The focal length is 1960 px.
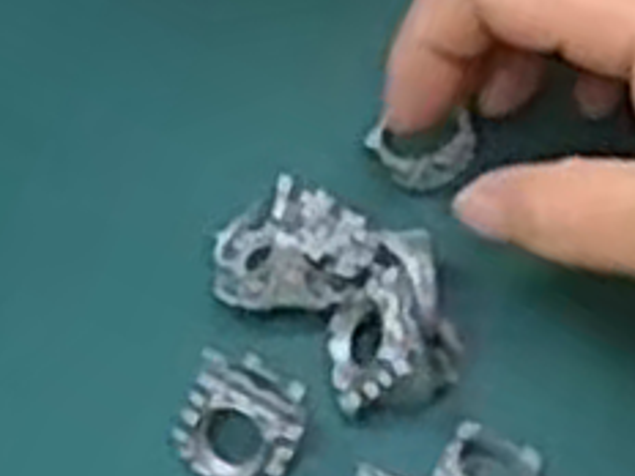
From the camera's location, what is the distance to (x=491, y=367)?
0.438m

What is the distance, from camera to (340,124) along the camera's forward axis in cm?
49.4

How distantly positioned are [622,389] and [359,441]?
59 mm

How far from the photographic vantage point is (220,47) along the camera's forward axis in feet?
1.603

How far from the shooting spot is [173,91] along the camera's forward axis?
0.489 metres

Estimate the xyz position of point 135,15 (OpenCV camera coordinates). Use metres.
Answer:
(-0.045, -0.055, 0.486)

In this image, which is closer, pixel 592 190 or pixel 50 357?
pixel 592 190

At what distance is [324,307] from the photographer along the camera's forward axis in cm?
43.3

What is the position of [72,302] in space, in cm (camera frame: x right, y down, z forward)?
(-6.0, 1.6, 48.2)

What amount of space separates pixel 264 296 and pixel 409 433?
4.4 centimetres

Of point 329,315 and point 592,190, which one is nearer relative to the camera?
point 592,190

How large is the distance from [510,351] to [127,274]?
0.101 metres

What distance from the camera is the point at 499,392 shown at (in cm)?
43.7

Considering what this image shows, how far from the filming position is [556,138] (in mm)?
445

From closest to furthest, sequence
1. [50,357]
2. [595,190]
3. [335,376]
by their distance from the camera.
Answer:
[595,190] → [335,376] → [50,357]

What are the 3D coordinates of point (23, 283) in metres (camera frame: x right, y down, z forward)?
(-0.073, 0.011, 0.481)

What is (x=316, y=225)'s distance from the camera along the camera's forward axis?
1.395ft

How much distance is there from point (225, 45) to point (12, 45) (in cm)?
5.3

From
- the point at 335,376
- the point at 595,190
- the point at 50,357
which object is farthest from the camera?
the point at 50,357

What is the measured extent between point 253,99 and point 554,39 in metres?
0.120

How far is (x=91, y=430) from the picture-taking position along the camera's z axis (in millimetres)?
479

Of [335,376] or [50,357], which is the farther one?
[50,357]

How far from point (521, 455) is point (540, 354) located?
0.024 meters
